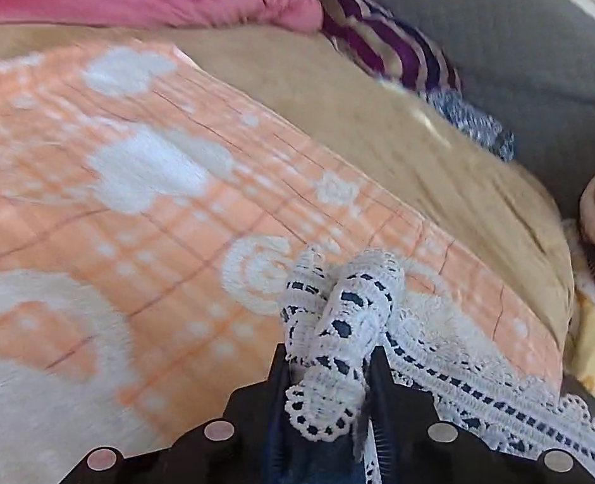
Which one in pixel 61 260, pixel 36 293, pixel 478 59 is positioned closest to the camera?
pixel 36 293

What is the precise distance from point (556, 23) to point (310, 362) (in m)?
1.372

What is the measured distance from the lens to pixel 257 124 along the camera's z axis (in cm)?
43.2

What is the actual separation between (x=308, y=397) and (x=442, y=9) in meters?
1.364

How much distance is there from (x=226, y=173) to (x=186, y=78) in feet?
0.638

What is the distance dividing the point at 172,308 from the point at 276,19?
0.836 meters

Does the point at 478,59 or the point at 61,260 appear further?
the point at 478,59

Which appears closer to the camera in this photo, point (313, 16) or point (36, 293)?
point (36, 293)

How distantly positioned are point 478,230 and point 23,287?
53.1 centimetres

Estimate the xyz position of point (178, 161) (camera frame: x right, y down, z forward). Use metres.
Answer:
(-0.100, -0.068, 0.311)

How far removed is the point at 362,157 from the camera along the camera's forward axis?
0.498 metres

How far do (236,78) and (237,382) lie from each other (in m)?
0.438

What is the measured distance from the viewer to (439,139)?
75.4 cm

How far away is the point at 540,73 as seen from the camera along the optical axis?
96.5 centimetres

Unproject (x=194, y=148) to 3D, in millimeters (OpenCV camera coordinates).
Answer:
(-94, -85, 339)

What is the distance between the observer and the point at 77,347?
0.180m

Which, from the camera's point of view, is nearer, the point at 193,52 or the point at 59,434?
the point at 59,434

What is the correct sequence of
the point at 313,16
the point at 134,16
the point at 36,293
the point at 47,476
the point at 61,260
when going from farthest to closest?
the point at 313,16
the point at 134,16
the point at 61,260
the point at 36,293
the point at 47,476

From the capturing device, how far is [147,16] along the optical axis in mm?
517

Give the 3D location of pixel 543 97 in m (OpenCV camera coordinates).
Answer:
(0.754, -0.466, 0.977)

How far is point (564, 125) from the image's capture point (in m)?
0.964

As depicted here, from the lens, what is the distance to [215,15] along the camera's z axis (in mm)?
637

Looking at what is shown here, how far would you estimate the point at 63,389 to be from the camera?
16.1cm
